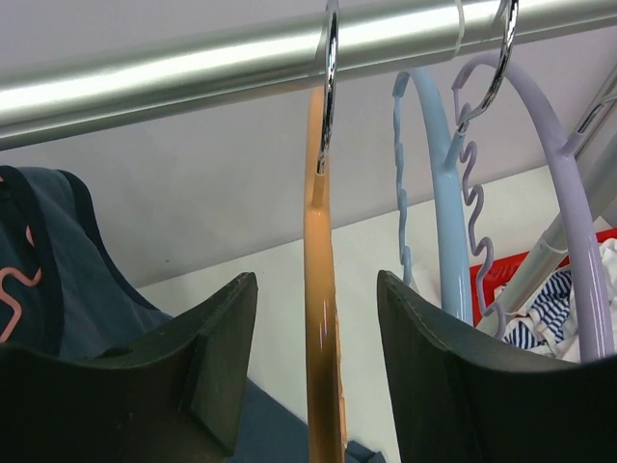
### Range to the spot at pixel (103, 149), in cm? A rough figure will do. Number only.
46

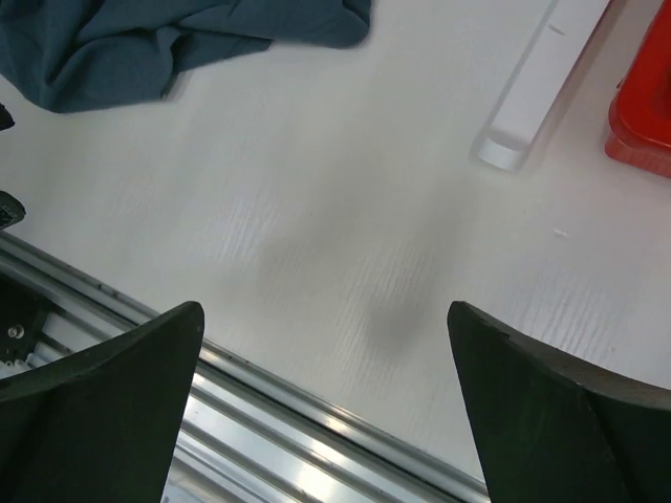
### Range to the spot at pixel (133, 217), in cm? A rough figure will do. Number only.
37

